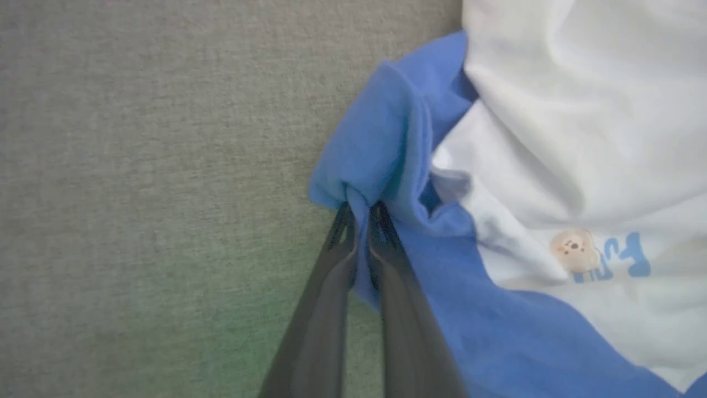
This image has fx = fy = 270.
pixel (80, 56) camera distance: 4.1 inches.
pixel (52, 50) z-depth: 4.1 inches.
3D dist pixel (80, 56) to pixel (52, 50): 0.6 inches.
